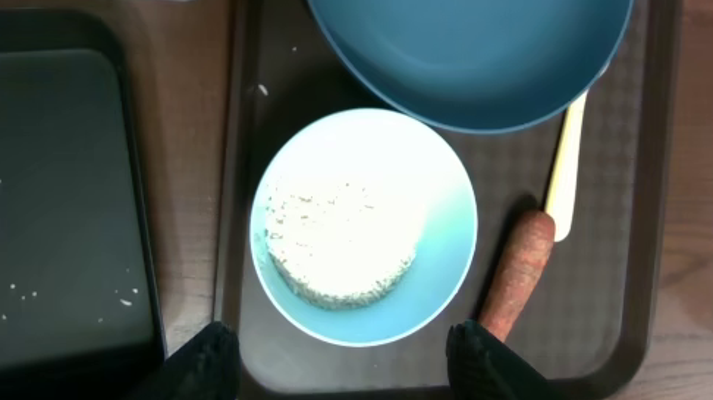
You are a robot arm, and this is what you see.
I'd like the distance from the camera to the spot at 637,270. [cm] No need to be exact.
35 centimeters
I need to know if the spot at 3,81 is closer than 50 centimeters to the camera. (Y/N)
Y
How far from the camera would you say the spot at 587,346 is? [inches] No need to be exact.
14 inches
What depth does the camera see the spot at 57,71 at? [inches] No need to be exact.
9 inches
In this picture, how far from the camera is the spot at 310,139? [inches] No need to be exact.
9 inches
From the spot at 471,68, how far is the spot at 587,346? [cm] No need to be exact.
21 centimeters
